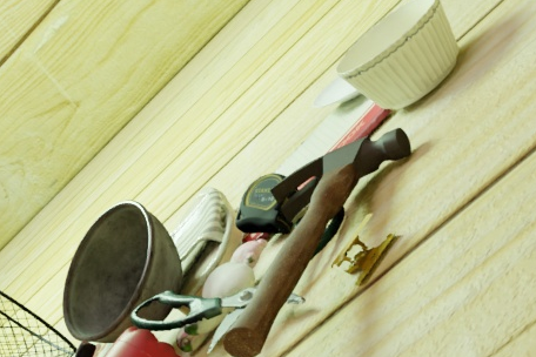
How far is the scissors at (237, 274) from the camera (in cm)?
91.6
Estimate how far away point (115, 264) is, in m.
1.023
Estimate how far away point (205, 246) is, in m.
1.133
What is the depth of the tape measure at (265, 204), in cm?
104.3
